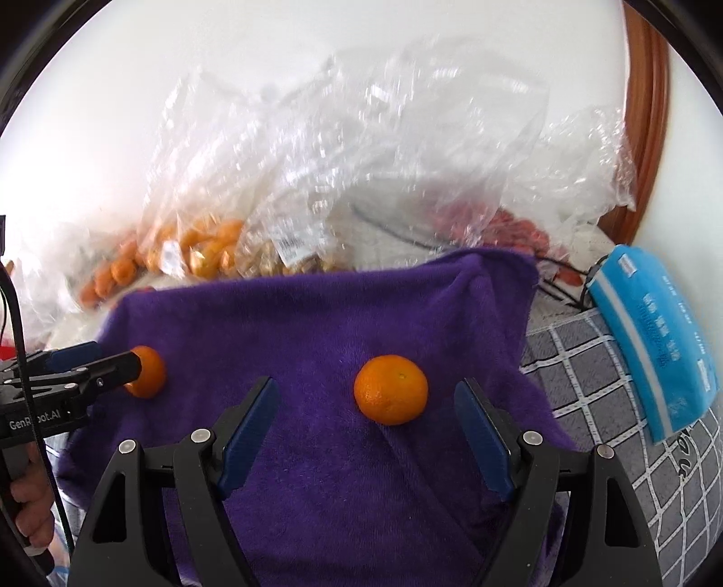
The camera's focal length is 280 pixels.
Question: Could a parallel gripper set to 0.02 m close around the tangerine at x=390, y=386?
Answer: no

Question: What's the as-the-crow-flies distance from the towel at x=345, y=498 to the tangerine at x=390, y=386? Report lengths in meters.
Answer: 0.068 m

